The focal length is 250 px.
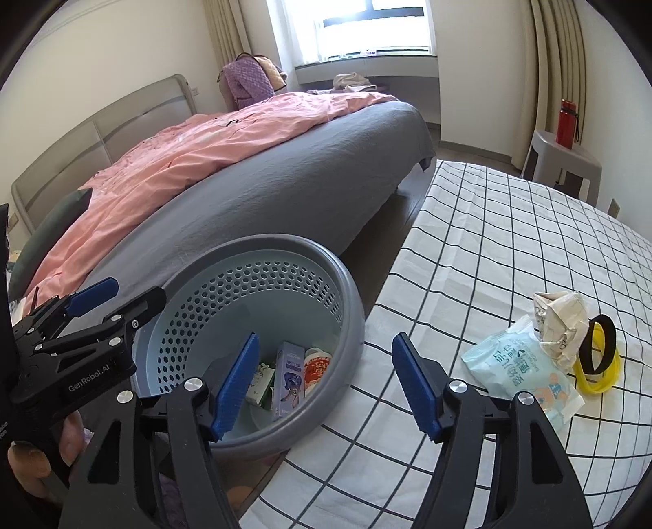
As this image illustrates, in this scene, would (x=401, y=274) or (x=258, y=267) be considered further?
(x=258, y=267)

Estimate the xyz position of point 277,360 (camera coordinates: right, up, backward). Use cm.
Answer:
(-8.7, -15.8, -42.4)

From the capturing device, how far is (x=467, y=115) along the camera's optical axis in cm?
130.8

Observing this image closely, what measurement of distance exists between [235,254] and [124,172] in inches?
41.82

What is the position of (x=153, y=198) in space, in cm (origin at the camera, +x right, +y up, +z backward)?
(-34.5, 14.9, -39.9)

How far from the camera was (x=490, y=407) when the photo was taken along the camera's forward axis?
63 mm

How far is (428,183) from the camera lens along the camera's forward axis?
1.254 metres

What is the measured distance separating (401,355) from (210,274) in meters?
0.292

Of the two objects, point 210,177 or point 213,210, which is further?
point 210,177

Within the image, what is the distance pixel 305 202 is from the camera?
0.488 m

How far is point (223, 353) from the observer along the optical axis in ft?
1.196

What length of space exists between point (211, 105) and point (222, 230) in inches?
95.70

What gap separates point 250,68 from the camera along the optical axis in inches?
50.26

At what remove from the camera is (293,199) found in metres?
0.465

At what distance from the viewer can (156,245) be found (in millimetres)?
332

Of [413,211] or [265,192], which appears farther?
[413,211]

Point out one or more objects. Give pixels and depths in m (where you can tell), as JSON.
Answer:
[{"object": "crumpled white paper wrapper", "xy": [560, 321]}, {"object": "black grid", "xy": [509, 227], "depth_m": 0.280}, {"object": "smooth grey sheet", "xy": [294, 183], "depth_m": 0.462}, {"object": "yellow-and-black looped band", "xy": [599, 358]}]

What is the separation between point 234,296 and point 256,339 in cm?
26.5
